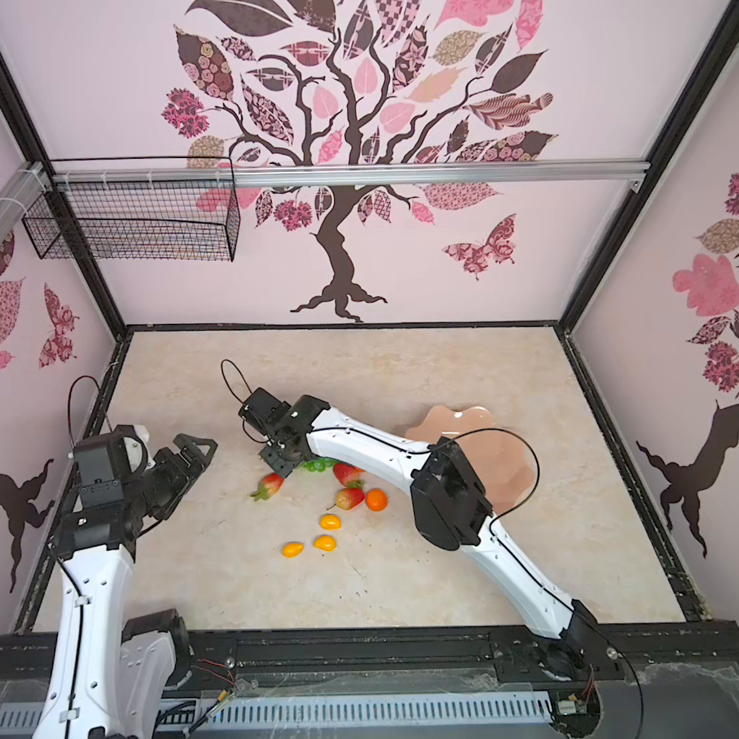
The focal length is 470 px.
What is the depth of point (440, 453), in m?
0.608
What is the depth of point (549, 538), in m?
0.897
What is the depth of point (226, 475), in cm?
97.0
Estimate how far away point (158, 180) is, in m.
0.930
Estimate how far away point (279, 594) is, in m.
0.825
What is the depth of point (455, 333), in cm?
122.5
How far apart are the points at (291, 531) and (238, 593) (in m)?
0.141
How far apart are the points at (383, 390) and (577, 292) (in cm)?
56.2
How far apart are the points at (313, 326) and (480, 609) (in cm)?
74.0
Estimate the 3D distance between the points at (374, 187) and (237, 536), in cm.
75.6
